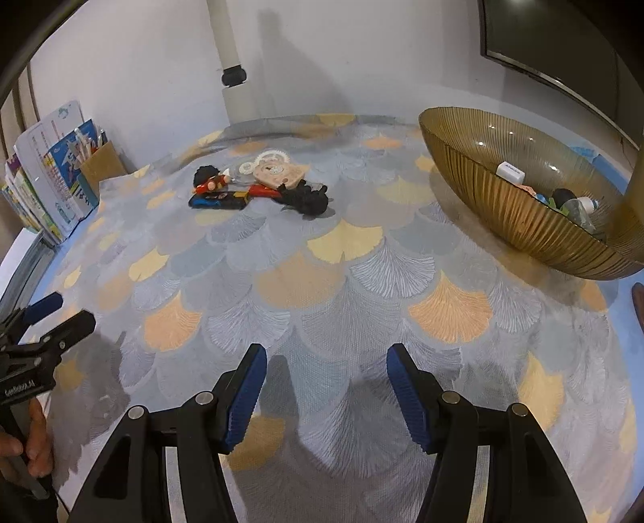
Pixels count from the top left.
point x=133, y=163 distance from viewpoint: 39.9 cm
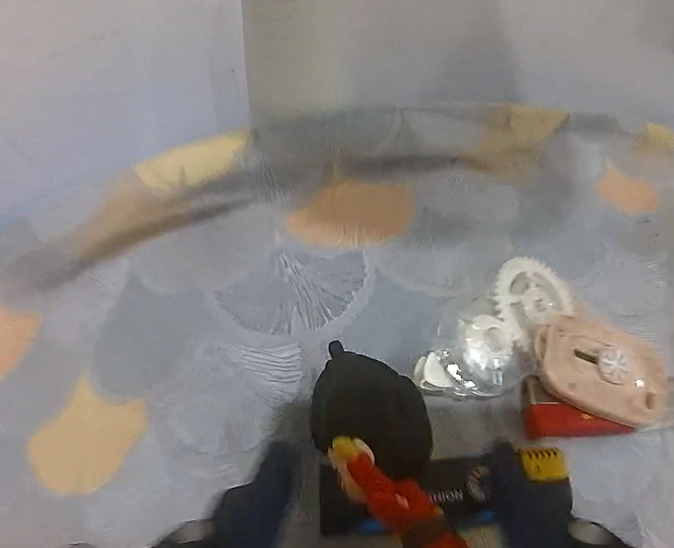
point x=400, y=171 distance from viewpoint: 19.2 cm
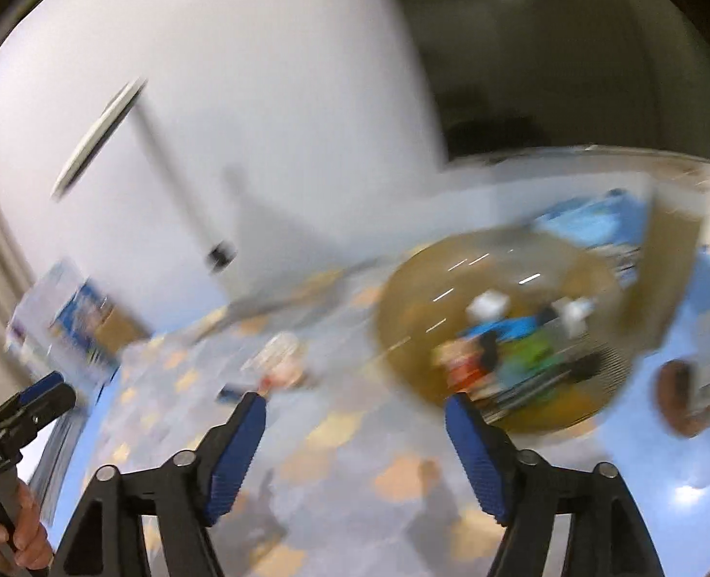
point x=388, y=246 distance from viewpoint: 49.5 cm
